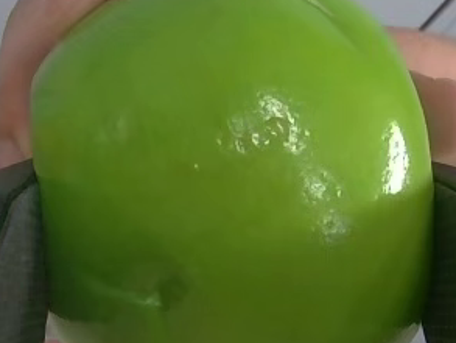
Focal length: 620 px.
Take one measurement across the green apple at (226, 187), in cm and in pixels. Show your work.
True size ≈ 5.7 cm
Edges: (42, 210), (430, 163)
Apparent size = √((430 − 42)² + (210 − 163)²) = 391 px
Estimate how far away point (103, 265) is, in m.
0.088
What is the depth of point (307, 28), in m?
0.088
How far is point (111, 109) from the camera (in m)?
0.086
